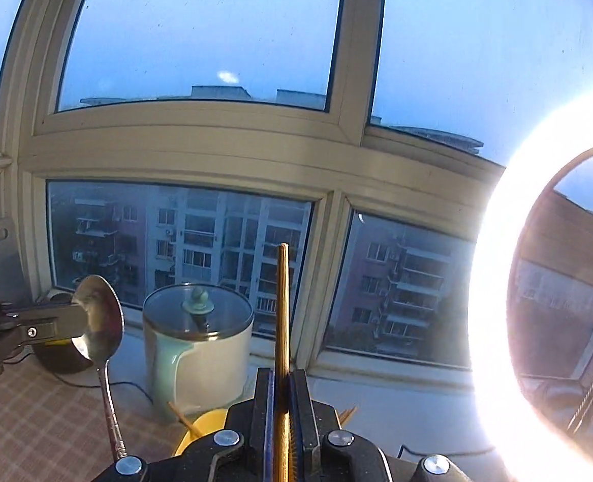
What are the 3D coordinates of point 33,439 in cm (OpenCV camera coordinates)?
(-36.7, 25.6, 24.8)

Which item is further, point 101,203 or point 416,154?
point 101,203

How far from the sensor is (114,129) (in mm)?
479

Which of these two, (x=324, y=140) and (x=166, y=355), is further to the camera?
(x=324, y=140)

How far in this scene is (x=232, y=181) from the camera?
509 mm

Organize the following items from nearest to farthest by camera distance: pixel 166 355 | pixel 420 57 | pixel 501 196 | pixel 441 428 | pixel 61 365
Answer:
pixel 501 196 → pixel 166 355 → pixel 61 365 → pixel 441 428 → pixel 420 57

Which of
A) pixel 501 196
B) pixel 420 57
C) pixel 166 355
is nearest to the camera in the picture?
pixel 501 196

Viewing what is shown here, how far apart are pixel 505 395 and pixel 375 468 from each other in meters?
0.157

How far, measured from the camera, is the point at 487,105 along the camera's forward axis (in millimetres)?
489

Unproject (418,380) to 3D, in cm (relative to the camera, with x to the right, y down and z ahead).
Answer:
(25.9, 27.7, 56.5)

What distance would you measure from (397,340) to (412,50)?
0.574 metres

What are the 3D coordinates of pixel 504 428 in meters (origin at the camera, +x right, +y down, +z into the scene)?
(0.142, 0.114, 0.144)

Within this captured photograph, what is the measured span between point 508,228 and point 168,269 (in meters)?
0.590

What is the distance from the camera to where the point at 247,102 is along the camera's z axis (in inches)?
18.37

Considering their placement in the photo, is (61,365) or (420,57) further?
(420,57)

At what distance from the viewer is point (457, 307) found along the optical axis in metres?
0.570

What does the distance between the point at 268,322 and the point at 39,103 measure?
0.718 m

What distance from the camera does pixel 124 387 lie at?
0.414 meters

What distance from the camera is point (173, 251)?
593mm

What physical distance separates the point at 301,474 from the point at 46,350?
519 millimetres

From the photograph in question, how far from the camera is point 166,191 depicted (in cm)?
56.3

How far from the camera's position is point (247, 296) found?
60.3 centimetres

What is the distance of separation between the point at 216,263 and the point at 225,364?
0.785 ft
